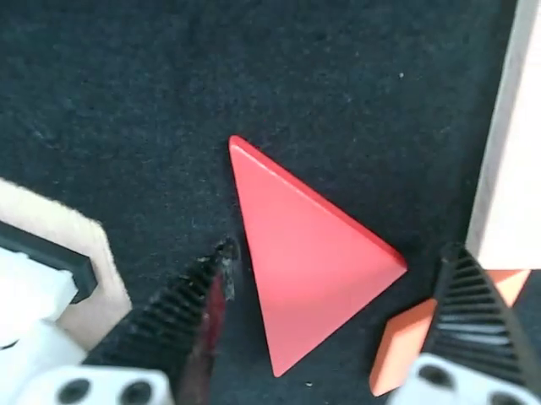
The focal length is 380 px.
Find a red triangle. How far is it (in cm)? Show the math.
Location: (304, 262)
Opposite edges: (251, 257), (373, 232)
Size in pixels = sqrt((373 - 251)^2 + (257 - 232)^2) = 125 px
True size: about 4.0 cm
Distance from the camera = focal length * true size / size in pixels = 380 * 4.0 / 125 = 12.2 cm
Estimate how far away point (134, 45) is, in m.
0.099
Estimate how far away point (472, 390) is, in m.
0.071
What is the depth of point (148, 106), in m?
0.106
